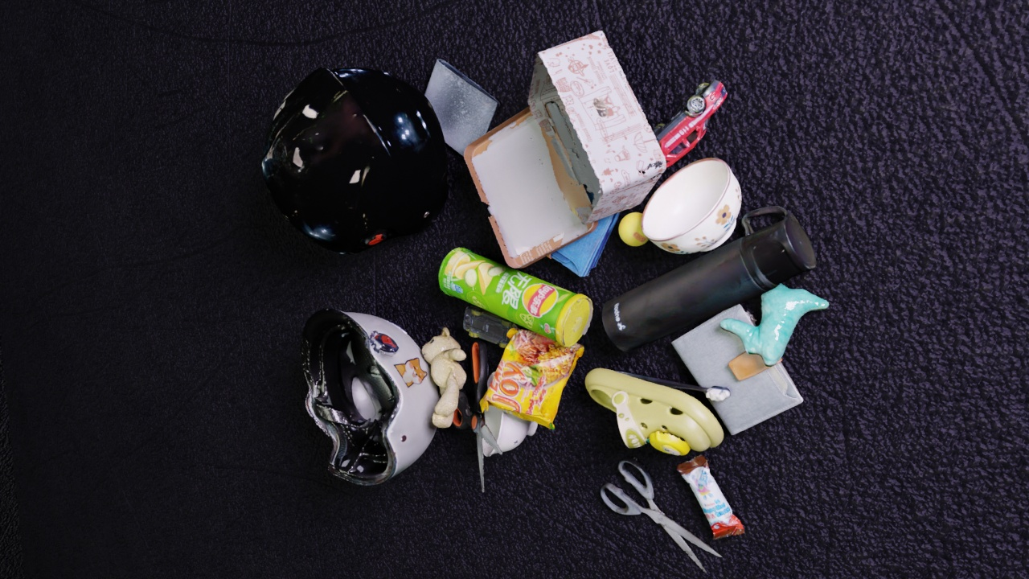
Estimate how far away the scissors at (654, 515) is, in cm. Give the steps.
Edges: (622, 461), (718, 556)
Real size across the line of sight ≈ 17.9 cm
Size in pixels = √((718 − 622)² + (556 − 461)²) = 135 px
Focal length ≈ 740 px
Distance = focal length × real size / size in pixels = 740 × 17.9 / 135 = 98.1 cm
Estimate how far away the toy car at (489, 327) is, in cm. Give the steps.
Edges: (463, 318), (510, 336)
Real size across the line of sight ≈ 7.2 cm
Size in pixels = √((510 − 463)² + (336 − 318)²) = 50 px
Distance = focal length × real size / size in pixels = 740 × 7.2 / 50 = 106.6 cm
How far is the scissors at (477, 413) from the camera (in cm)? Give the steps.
Edges: (476, 341), (484, 491)
Real size across the line of sight ≈ 21.4 cm
Size in pixels = √((484 − 476)² + (491 − 341)²) = 150 px
Distance = focal length × real size / size in pixels = 740 × 21.4 / 150 = 105.6 cm
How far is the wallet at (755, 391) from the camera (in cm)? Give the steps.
Edges: (705, 321), (769, 418)
Real size across the line of sight ≈ 13.3 cm
Size in pixels = √((769 − 705)² + (418 − 321)²) = 116 px
Distance = focal length × real size / size in pixels = 740 × 13.3 / 116 = 84.8 cm
